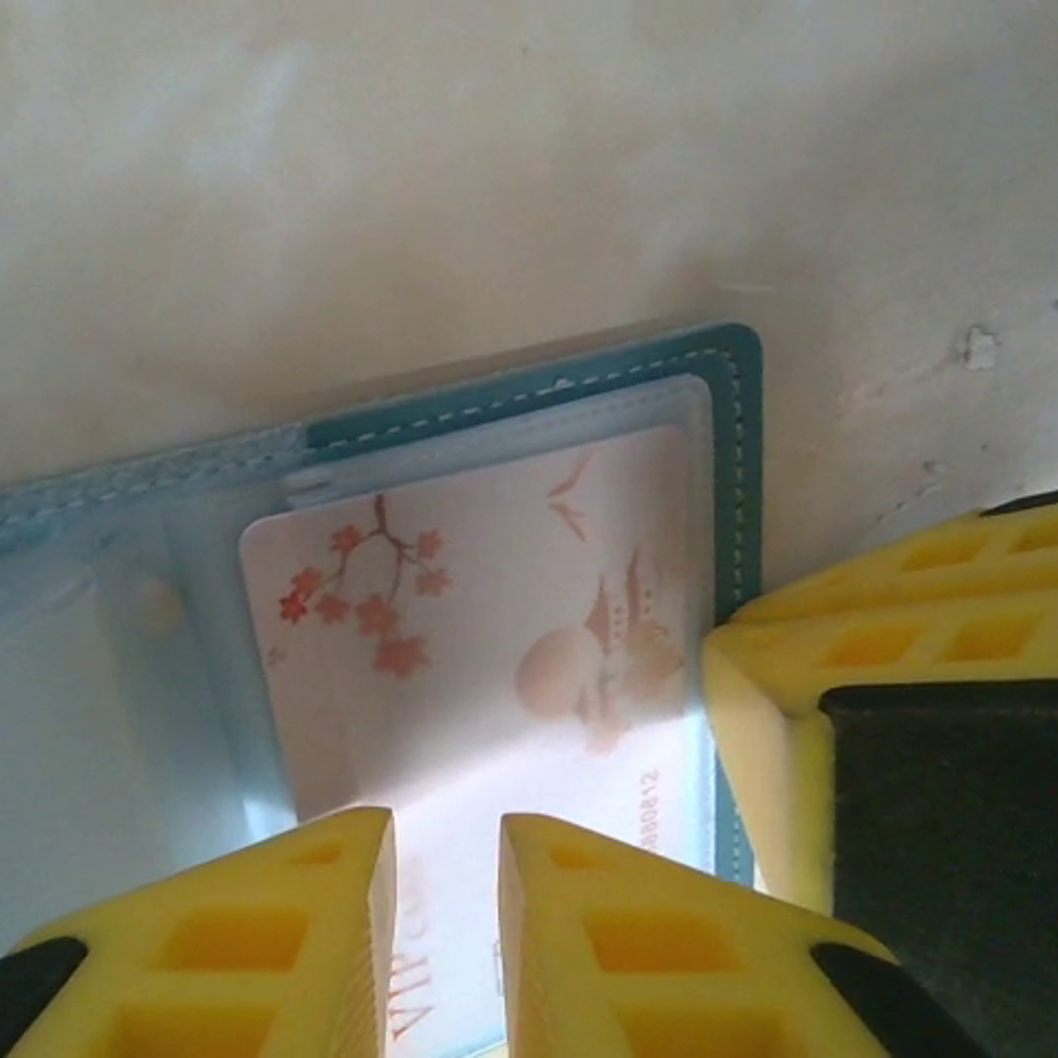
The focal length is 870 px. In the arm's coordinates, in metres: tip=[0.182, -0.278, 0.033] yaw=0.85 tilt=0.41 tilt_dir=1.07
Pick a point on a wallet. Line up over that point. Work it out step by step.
Wallet: pixel (428, 605)
Spot straight below the gripper: (404, 779)
Error right in the picture ≈ 0.003 m
Error up in the picture ≈ 0.022 m
Picture right, in the arm's axes = (cos(yaw), sin(yaw)) = (cos(0.85), sin(0.85)) = (0.660, 0.751)
Picture up, in the arm's axes = (-sin(yaw), cos(yaw)) = (-0.751, 0.660)
Move = error right × picture right + error up × picture up = 0.003 × (0.660, 0.751) + 0.022 × (-0.751, 0.660) = (-0.015, 0.017) m
Target = tip + move = (0.182, -0.278) + (-0.015, 0.017) = (0.167, -0.261) m
Length of the move = √((-0.015)² + 0.017²) = 0.023 m
Already lined up (within 0.02 m)? 0.023 ≥ 0.02, so no
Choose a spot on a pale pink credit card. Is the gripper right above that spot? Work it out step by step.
Pale pink credit card: pixel (472, 633)
Spot straight below the gripper: (404, 779)
Error right in the picture ≈ 0.008 m
Error up in the picture ≈ 0.018 m
Picture right, in the arm's axes = (cos(yaw), sin(yaw)) = (cos(0.85), sin(0.85)) = (0.660, 0.751)
Picture up, in the arm's axes = (-sin(yaw), cos(yaw)) = (-0.751, 0.660)
Move = error right × picture right + error up × picture up = 0.008 × (0.660, 0.751) + 0.018 × (-0.751, 0.660) = (-0.008, 0.018) m
Target = tip + move = (0.182, -0.278) + (-0.008, 0.018) = (0.174, -0.260) m
Length of the move = √((-0.008)² + 0.018²) = 0.01970 m
Lined up (within 0.02 m)? 0.01970 < 0.02, so yes
